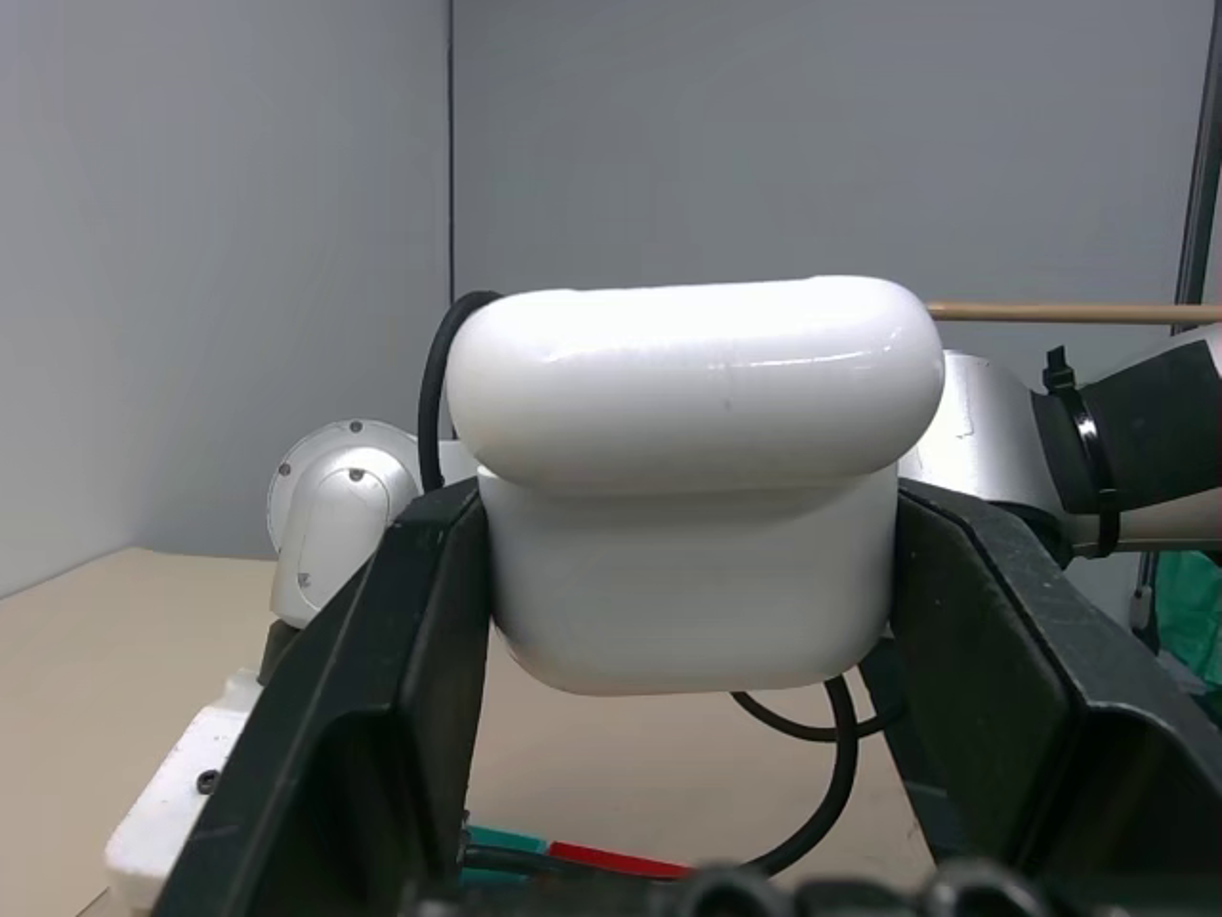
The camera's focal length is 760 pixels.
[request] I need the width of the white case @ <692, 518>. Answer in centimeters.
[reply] 4.7 centimeters
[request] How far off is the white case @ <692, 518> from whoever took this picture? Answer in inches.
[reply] 3.4 inches
